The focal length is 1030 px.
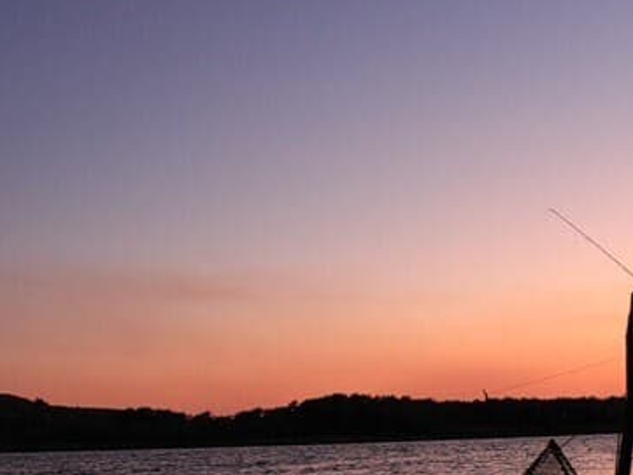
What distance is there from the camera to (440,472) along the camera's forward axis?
41.4 meters

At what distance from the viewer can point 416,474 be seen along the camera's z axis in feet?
133

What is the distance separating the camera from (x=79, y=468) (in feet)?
186

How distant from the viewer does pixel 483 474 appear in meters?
39.1
